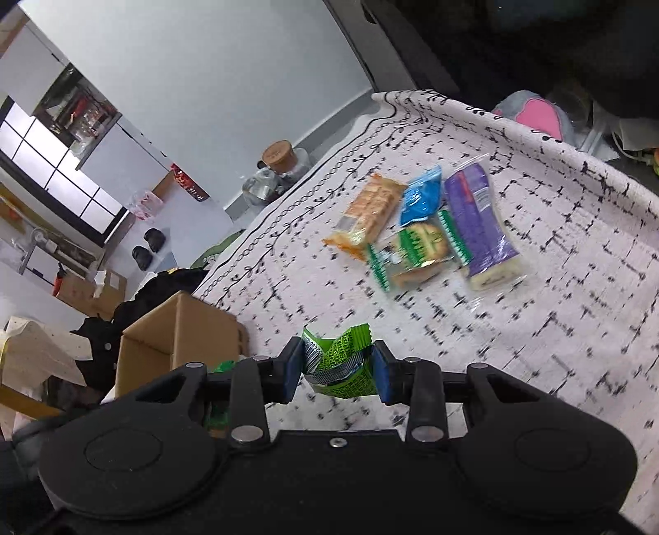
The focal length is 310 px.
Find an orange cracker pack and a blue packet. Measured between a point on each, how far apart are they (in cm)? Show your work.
Orange cracker pack: at (371, 214), depth ≈ 29.2 cm
Blue packet: at (422, 200), depth ≈ 26.9 cm
Offset in the image plane ≈ 4.6 cm
Depth offset = 29.2 - 26.9 = 2.3 cm
Straight-line distance = sqrt(offset in the image plane^2 + depth offset^2) = sqrt(4.6^2 + 2.3^2) = 5.1 cm
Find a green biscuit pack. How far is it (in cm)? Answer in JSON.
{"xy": [416, 251], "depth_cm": 25.0}
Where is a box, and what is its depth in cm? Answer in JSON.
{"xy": [177, 333], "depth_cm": 24.8}
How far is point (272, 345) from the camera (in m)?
0.318
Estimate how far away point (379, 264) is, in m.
0.272
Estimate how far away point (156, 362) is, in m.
0.352
